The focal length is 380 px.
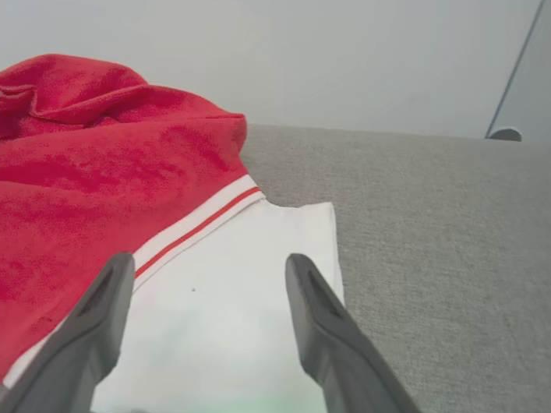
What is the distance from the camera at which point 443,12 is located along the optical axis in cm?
43.1

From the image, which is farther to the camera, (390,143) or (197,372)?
(390,143)

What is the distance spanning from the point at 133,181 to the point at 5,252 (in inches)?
2.97

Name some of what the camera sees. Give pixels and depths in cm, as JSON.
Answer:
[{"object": "pale wall", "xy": [206, 4], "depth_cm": 42.5}]

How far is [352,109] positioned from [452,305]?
340mm

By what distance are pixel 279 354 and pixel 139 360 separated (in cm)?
5.9

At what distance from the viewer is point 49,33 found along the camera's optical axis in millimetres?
442

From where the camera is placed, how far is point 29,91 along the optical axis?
0.213 metres

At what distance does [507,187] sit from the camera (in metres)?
0.279

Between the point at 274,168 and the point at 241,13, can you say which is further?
the point at 241,13

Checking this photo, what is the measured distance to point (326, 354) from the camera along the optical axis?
0.078 m

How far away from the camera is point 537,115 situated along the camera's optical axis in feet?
1.728

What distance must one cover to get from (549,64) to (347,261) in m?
0.429

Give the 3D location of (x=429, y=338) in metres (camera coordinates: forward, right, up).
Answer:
(0.188, 0.068, -0.059)

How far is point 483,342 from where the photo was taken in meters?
0.188

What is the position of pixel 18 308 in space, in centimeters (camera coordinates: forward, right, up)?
(16.6, -12.2, -4.9)

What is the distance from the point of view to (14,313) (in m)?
0.164

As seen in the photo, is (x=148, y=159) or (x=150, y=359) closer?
(x=150, y=359)
